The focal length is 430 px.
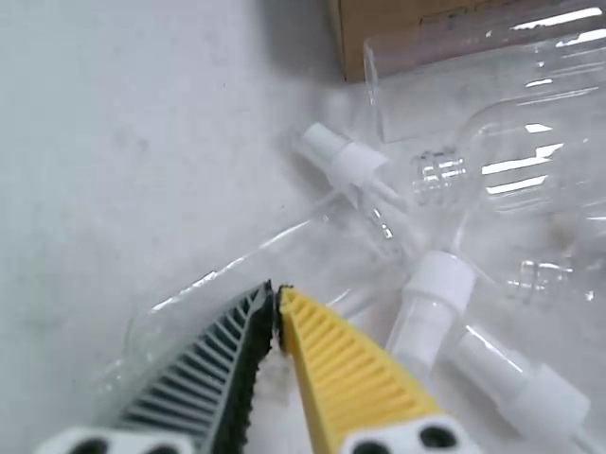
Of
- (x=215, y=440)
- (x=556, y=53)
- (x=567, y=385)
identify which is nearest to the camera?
(x=215, y=440)

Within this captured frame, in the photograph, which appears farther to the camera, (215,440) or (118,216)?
(118,216)

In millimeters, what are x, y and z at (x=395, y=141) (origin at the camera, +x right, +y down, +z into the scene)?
(39, -38, 185)

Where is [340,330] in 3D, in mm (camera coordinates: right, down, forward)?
(9, 26, 110)

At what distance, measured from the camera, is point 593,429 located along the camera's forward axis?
0.14 meters

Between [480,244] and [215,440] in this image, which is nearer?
[215,440]

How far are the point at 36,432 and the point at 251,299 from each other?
11.5 cm

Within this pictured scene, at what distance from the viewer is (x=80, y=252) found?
0.632ft

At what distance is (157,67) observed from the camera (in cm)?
22.8

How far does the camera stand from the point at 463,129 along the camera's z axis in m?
0.18

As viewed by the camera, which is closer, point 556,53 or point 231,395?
point 231,395

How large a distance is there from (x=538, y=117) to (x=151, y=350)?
0.18 m

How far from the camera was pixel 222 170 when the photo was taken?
0.20 m

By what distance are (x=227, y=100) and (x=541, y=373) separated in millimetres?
174

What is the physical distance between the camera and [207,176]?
196 mm

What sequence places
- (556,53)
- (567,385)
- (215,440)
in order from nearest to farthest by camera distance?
(215,440) < (567,385) < (556,53)

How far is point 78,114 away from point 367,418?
0.22m

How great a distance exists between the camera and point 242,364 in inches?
3.93

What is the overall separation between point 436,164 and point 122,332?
0.15m

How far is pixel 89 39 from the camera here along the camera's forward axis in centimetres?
24.5

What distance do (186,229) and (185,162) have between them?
35mm

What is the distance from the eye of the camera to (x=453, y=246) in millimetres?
162

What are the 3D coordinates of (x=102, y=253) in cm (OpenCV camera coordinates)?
(-9.0, 1.1, 19.0)
